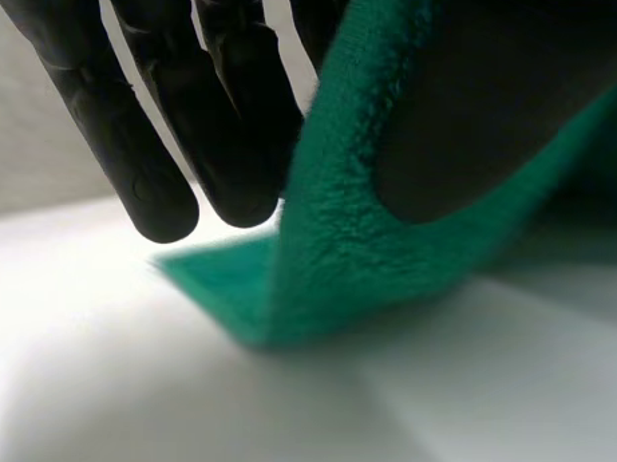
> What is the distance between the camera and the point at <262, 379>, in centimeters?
~21.2 cm
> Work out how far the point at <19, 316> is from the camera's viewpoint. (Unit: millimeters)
~281 mm
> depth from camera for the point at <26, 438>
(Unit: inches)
~7.4 in
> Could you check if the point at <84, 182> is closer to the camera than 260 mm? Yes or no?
No
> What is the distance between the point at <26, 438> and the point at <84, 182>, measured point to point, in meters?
~0.422 m
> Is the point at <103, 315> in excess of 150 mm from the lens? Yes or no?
Yes
